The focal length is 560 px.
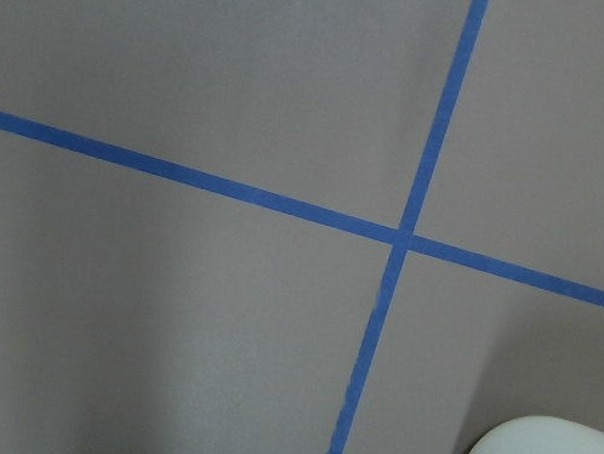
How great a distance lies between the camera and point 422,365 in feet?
1.178

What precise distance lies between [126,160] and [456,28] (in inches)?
8.32

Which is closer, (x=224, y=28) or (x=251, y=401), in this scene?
(x=224, y=28)

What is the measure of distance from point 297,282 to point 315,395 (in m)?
0.073

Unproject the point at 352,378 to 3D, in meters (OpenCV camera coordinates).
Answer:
(0.032, 0.095, 0.354)

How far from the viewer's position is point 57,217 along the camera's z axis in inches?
12.72

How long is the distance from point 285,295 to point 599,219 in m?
0.205

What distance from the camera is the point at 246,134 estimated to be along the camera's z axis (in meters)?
0.331

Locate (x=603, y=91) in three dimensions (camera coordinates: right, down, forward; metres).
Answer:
(0.187, -0.084, 0.355)

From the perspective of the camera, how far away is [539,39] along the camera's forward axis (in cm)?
34.7

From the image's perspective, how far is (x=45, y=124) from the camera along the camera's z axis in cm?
31.7

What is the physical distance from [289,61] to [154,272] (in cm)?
14.9

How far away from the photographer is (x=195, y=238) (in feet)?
1.095

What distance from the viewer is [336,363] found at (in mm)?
352

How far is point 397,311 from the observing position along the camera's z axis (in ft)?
1.160

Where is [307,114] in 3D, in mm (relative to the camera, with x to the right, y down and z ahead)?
(3, -67, 334)

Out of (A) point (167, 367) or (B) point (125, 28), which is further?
(A) point (167, 367)

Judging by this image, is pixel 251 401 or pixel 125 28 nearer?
pixel 125 28

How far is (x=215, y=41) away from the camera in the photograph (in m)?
0.324

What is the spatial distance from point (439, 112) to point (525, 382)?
0.183 meters

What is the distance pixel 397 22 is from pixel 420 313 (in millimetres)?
178
